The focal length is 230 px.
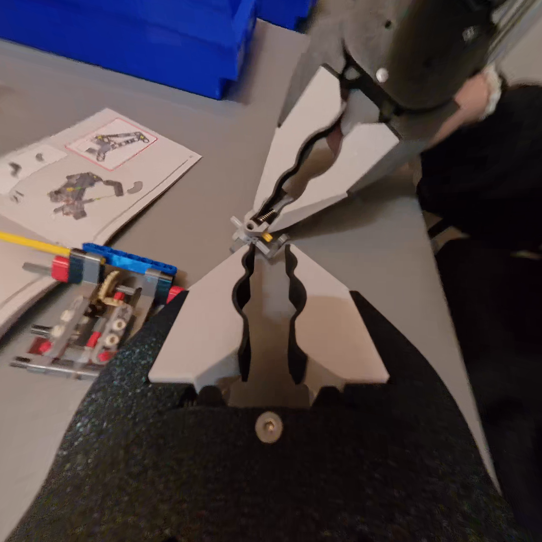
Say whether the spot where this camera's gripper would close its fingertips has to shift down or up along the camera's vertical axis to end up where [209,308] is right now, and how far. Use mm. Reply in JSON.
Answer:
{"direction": "down", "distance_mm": 29}

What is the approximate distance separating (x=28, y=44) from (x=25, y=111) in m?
0.099

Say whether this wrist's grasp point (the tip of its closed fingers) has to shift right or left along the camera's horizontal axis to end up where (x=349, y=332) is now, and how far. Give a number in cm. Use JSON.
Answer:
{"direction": "right", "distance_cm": 2.7}

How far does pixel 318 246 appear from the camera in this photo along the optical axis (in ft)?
0.665

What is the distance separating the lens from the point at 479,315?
0.646ft

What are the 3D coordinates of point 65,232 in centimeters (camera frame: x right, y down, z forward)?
(-14.1, -2.7, 15.6)

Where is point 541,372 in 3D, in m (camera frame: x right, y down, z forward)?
(0.186, 0.070, 0.156)

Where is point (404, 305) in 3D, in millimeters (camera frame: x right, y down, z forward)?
(114, 29, 195)

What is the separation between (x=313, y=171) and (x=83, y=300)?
225 millimetres

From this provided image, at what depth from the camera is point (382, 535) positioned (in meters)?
0.037

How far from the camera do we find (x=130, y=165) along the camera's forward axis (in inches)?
7.65

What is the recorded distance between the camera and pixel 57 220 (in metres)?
0.158

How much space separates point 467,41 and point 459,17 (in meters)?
0.012

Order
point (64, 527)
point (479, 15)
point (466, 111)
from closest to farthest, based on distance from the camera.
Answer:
point (64, 527) → point (479, 15) → point (466, 111)

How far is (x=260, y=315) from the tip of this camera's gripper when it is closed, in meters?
0.049

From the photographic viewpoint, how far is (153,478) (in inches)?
1.69

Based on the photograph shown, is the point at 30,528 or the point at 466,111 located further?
the point at 466,111

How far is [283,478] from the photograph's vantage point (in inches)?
1.69

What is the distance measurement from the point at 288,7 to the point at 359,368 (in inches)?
24.02

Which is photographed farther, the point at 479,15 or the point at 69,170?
the point at 69,170

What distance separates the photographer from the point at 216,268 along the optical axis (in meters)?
0.112

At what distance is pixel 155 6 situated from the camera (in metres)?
0.191

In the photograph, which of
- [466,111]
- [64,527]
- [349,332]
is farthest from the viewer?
[466,111]

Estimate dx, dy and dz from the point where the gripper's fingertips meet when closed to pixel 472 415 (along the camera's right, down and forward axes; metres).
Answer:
(0.147, 0.120, 0.013)

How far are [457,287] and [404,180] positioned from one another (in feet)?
0.440

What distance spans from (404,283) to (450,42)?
0.159 metres

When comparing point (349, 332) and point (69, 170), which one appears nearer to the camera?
point (349, 332)
